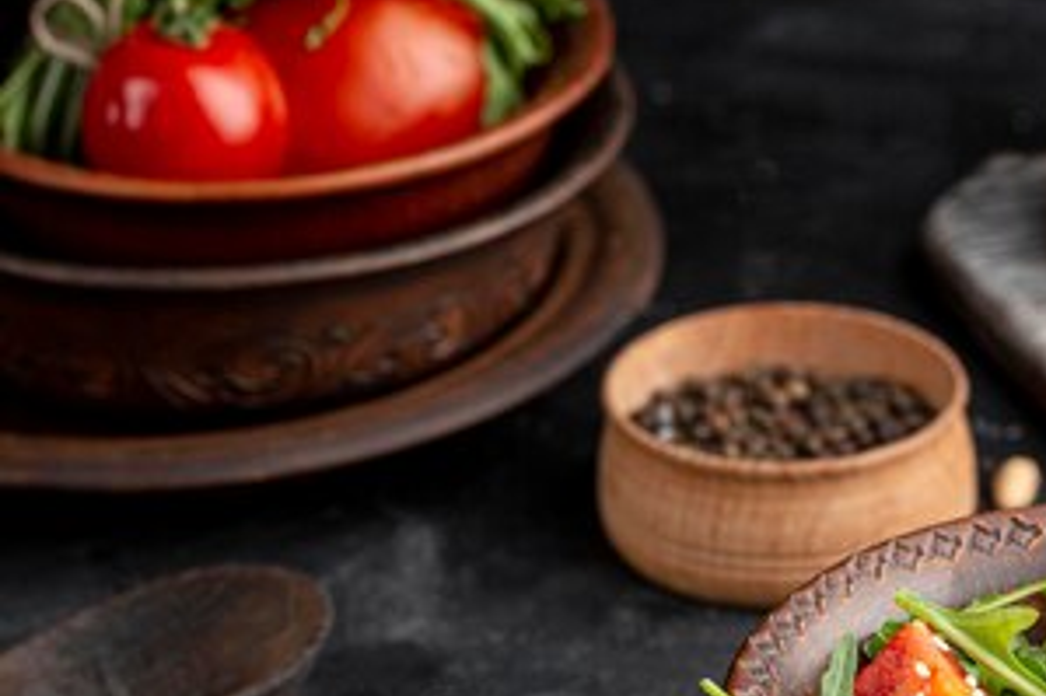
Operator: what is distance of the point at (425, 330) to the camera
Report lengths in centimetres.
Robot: 108.5 cm.
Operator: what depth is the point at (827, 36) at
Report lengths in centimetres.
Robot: 138.9 cm.
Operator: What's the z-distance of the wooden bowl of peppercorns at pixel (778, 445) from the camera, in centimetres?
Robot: 107.5 cm.
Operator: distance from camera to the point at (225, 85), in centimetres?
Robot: 106.0 cm.
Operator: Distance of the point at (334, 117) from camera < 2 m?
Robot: Yes.
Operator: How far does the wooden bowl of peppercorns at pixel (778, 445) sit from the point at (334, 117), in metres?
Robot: 0.127 m.
